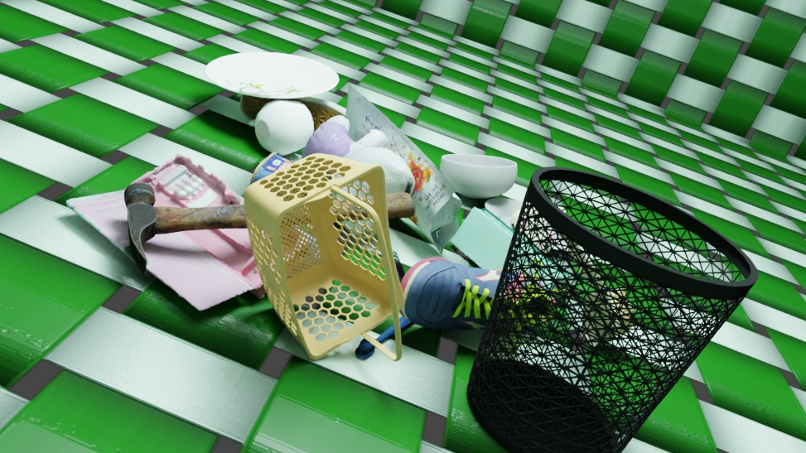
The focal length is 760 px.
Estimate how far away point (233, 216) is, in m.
0.843
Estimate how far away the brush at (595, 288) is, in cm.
92.5
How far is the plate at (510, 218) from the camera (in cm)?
128.7
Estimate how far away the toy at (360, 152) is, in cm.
109.0
